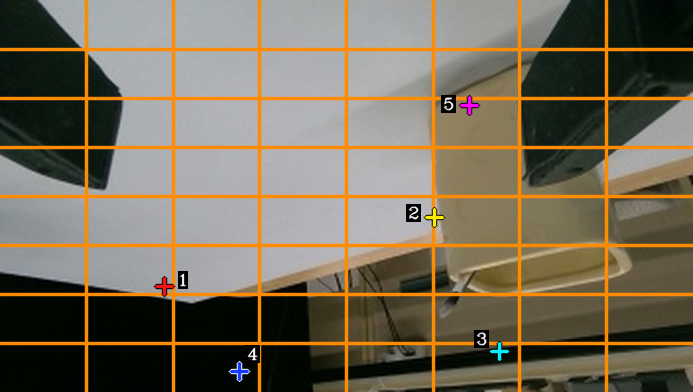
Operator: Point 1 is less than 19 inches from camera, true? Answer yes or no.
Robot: no
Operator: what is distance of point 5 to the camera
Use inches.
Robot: 9.4
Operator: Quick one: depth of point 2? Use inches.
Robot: 17.0
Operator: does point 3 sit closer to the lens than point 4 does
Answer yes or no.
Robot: yes
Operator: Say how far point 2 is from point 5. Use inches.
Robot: 8.2
